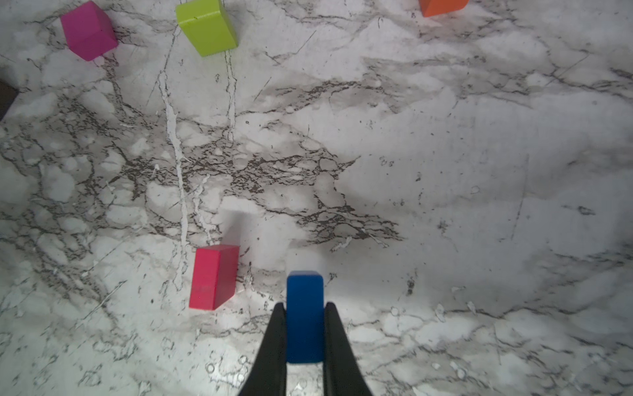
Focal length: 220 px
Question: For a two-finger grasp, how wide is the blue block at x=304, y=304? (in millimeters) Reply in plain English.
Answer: Just about 14 millimetres.

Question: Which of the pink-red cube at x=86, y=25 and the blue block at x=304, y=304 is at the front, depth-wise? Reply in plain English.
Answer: That would be the blue block.

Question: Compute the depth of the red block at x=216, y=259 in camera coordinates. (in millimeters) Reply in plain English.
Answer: About 122 millimetres from the camera.

